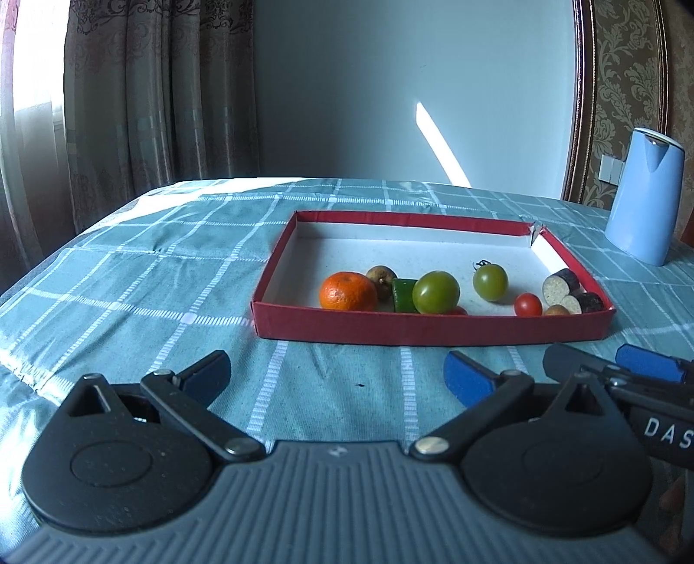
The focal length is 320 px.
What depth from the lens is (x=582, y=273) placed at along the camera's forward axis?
0.894 ft

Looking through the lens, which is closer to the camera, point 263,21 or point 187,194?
point 187,194

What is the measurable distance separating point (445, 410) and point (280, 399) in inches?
4.06

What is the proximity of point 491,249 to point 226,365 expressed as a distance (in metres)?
0.35

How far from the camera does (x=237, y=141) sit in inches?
47.51

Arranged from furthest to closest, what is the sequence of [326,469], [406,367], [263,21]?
[263,21]
[406,367]
[326,469]

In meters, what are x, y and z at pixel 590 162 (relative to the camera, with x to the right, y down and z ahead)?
(0.832, -0.371, 0.778)

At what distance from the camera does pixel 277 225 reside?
0.42 metres

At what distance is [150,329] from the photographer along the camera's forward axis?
23.9 centimetres

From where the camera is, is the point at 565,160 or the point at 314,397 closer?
the point at 314,397

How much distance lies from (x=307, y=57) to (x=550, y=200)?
1.00m

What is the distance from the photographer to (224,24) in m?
0.89

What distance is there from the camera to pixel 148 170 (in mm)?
779

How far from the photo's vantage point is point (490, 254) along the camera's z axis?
14.13 inches

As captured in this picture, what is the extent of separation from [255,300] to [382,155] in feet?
3.47

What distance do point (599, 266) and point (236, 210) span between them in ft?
1.80

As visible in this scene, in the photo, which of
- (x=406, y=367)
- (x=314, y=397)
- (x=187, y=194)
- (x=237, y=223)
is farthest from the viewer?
(x=187, y=194)

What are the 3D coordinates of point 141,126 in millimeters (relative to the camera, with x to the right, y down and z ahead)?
(-548, -415, 713)

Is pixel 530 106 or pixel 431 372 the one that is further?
pixel 530 106

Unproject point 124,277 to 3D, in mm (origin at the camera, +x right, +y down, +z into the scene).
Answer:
(-238, 4, 306)

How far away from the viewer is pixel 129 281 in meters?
0.30

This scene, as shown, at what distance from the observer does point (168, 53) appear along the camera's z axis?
2.427 ft

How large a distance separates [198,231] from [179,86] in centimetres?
74.4
